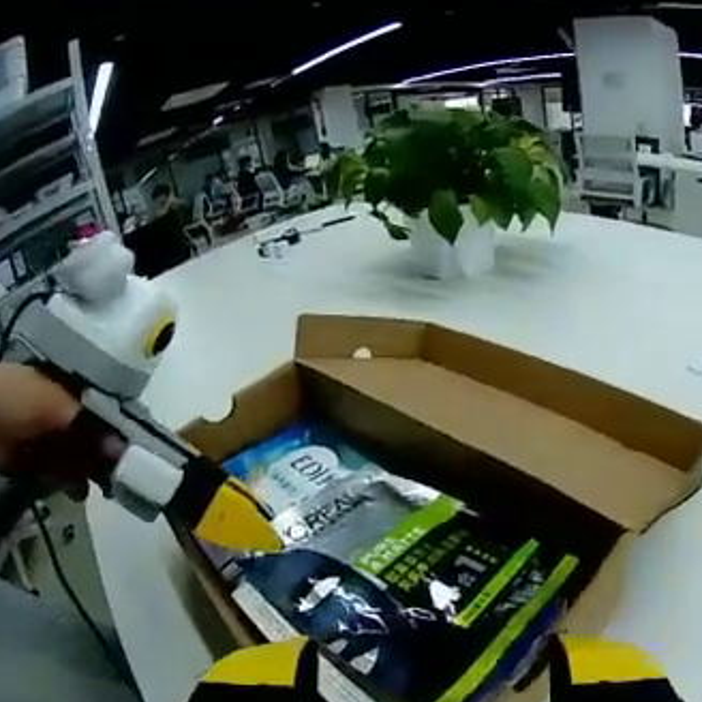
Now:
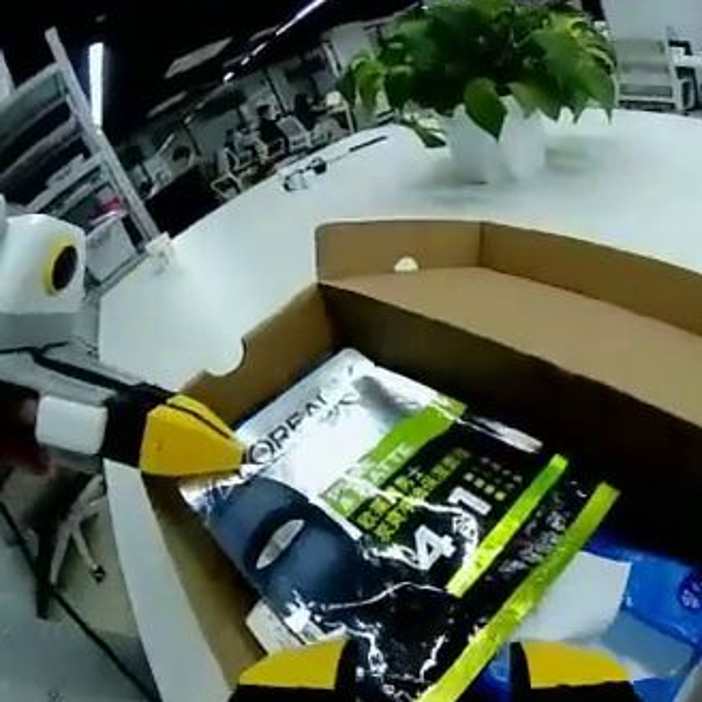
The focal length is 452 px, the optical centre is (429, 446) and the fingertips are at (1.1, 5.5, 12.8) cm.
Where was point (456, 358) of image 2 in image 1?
[393, 430]
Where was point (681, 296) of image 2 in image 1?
[576, 395]
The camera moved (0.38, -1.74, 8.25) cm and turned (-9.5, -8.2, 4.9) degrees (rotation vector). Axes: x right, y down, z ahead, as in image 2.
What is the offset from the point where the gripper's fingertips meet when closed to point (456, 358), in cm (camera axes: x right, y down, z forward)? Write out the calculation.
Match in image 1: (393, 430)
Lens distortion: small
With the camera's turn undone = (393, 430) rotated by (9.5, 8.2, -4.9) degrees = (453, 354)
Parallax in y = 354 - 358 = -4 px, too small to triangulate
Estimated depth ~ 20.4 cm
Right of the camera = (x - centre x) * depth / focal length = (456 - 429) * 20.4 / 452 = 1.2 cm
Down from the camera = (y - centre y) * depth / focal length = (358 - 446) * 20.4 / 452 = -4.0 cm
From the fingertips = (right, down, depth) - fingertips = (1.2, -4.0, 20.4) - (1.1, 5.5, 12.8) = (0.1, -9.5, 7.6) cm
Would closing now pinch that exact spot? no
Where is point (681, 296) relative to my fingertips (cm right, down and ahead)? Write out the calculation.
Match in image 1: (576, 395)
Lens distortion: too large to triangulate
Estimated depth ~ 23.6 cm
Right of the camera ~ 15.5 cm
Down from the camera ~ -9.2 cm
From the fingertips = (right, down, depth) - fingertips = (15.5, -9.2, 23.6) - (1.1, 5.5, 12.8) = (14.4, -14.7, 10.8) cm
Would closing now pinch that exact spot? no
